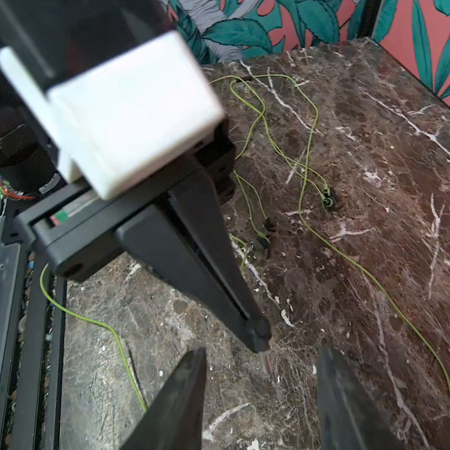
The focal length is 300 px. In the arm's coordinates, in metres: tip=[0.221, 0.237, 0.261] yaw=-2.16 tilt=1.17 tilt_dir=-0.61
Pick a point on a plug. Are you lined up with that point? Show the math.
Plug: at (329, 200)
Where the gripper would land if lowered vertically: (245, 435)
Error right in the picture ≈ 0.117 m
Error up in the picture ≈ 0.264 m
Picture right, in the arm's axes = (cos(yaw), sin(yaw)) = (cos(-2.16), sin(-2.16)) = (-0.556, -0.831)
Picture up, in the arm's axes = (-sin(yaw), cos(yaw)) = (0.831, -0.556)
Move = error right × picture right + error up × picture up = 0.117 × (-0.556, -0.831) + 0.264 × (0.831, -0.556) = (0.154, -0.244) m
New position = tip + move = (0.221, 0.237) + (0.154, -0.244) = (0.375, -0.007) m
Length of the move = √(0.154² + (-0.244)²) = 0.289 m
Lined up (within 0.02 m)? 0.289 ≥ 0.02, so no
